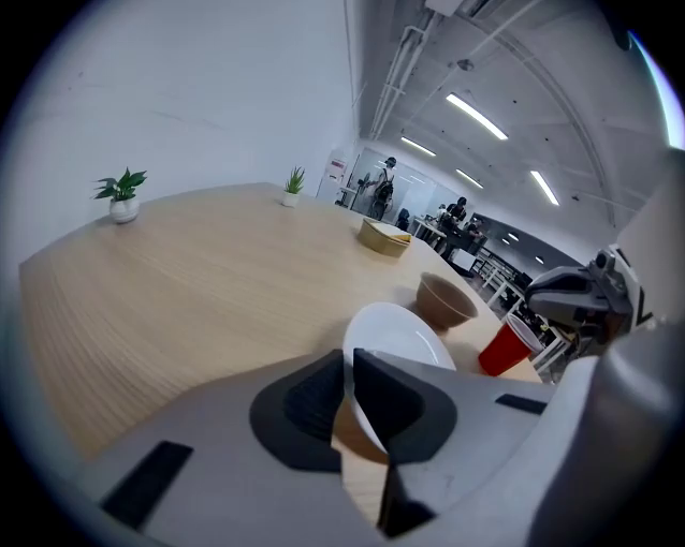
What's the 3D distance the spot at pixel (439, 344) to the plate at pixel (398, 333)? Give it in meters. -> They're about 0.06 meters apart.
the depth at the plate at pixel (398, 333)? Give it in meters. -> I'd estimate 0.17 meters.
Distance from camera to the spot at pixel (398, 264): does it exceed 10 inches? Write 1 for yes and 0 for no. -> 1
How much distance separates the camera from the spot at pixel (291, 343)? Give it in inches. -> That's 6 inches.
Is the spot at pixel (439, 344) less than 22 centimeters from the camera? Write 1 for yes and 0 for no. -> 1
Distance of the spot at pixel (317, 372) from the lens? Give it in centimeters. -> I'd say 7 centimeters.
